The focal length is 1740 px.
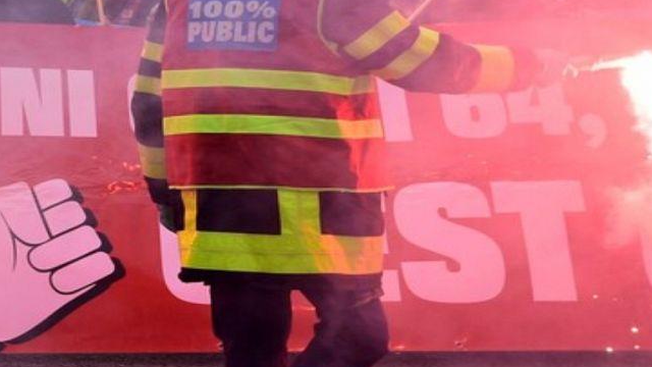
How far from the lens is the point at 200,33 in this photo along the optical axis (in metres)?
4.35

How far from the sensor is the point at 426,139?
22.0 feet

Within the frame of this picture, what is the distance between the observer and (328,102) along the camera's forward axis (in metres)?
4.30

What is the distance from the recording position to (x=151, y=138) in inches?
187

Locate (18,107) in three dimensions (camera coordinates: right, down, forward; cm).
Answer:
(-119, -30, 687)

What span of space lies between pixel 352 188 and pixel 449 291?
7.40 feet

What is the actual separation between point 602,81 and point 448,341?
1.17 metres

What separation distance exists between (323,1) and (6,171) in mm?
2786

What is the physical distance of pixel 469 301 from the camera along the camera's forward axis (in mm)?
6520

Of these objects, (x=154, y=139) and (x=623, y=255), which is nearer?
(x=154, y=139)

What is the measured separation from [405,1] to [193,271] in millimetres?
4408

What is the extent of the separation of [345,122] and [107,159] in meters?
2.62

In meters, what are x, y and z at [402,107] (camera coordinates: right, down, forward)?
(0.30, -0.30, 6.76)

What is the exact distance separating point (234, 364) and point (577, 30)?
278 centimetres

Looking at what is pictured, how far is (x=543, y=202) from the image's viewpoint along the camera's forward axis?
6567 millimetres

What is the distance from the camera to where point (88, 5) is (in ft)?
47.8

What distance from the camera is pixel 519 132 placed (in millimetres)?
6700

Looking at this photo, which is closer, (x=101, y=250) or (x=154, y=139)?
(x=154, y=139)

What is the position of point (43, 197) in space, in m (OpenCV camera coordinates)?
(-1.06, 0.05, 6.66)

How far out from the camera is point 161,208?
483 centimetres

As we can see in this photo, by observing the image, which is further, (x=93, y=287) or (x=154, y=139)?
(x=93, y=287)
